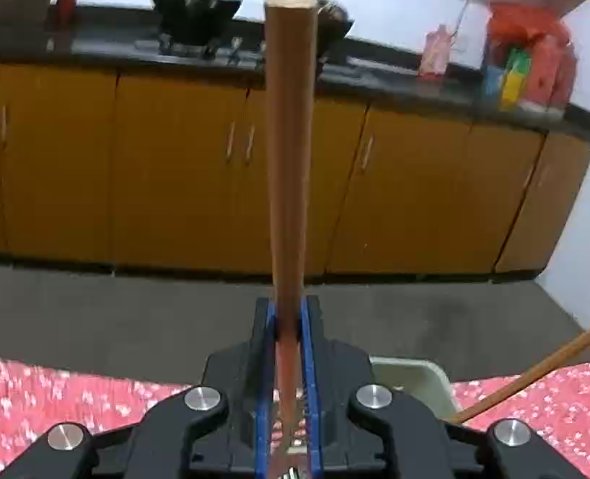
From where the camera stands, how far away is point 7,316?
1.15 meters

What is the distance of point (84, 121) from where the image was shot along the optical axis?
1.14m

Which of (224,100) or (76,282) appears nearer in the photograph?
(224,100)

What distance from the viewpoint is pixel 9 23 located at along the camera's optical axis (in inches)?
51.71

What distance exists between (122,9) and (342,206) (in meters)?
1.13

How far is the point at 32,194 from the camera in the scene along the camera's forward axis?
1.22 m

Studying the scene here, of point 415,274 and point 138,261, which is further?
point 415,274

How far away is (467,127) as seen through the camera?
1.44 m

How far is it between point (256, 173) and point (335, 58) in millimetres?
646

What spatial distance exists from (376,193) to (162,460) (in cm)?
147.7

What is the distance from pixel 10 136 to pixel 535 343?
6.597 ft

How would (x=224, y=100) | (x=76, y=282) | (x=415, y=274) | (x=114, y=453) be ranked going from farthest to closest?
(x=415, y=274) > (x=76, y=282) > (x=224, y=100) > (x=114, y=453)

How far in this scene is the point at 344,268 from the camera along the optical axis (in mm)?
1646

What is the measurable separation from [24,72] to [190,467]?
1305mm

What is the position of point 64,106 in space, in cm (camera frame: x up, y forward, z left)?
(36.6, 110.5, 65.8)

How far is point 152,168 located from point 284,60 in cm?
129.3

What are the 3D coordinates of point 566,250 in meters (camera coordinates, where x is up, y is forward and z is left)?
(-0.077, 1.837, -1.288)

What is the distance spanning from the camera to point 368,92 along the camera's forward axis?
1302mm

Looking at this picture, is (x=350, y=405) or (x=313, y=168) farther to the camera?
(x=313, y=168)

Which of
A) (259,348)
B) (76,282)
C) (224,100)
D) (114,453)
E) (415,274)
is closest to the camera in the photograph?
(114,453)

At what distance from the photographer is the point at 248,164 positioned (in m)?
1.34

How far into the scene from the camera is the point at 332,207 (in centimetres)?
149.4

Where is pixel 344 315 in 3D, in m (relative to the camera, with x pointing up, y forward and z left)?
(-0.268, 1.555, -0.174)
